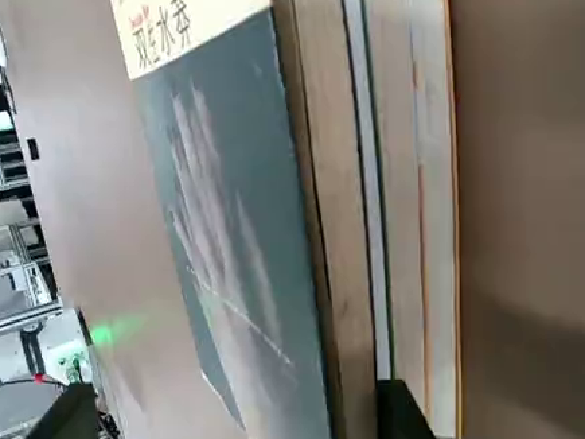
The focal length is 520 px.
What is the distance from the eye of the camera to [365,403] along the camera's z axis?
0.14m

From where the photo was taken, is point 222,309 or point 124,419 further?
point 124,419

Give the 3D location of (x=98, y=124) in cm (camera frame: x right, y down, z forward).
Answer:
(-23.0, -11.3, 60.5)

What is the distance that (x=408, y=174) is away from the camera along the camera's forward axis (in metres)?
0.15

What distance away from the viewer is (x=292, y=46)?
0.379ft

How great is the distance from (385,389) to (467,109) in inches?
3.30

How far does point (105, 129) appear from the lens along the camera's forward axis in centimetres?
58.5

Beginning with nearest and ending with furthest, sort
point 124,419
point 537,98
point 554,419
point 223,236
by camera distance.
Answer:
point 537,98
point 554,419
point 223,236
point 124,419

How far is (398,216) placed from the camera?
6.05 inches

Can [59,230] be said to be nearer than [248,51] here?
No

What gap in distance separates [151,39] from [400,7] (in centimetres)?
11.2

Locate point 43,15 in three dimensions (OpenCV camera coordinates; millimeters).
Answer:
(-378, -310, 763)

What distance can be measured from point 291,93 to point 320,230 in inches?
1.32

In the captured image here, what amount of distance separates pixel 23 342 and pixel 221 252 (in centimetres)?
123.4

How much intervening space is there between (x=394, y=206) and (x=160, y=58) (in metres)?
0.11

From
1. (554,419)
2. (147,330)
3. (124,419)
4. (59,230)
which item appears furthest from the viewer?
(59,230)

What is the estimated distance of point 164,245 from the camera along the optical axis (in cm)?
48.7

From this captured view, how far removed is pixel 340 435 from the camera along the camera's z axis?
5.34 inches

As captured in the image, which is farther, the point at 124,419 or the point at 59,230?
the point at 59,230

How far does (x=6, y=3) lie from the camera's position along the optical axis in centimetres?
113.8

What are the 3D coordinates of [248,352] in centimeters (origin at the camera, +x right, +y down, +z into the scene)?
(-1.6, 4.8, 19.1)

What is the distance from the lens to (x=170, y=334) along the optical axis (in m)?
0.55

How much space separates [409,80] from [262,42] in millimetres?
47
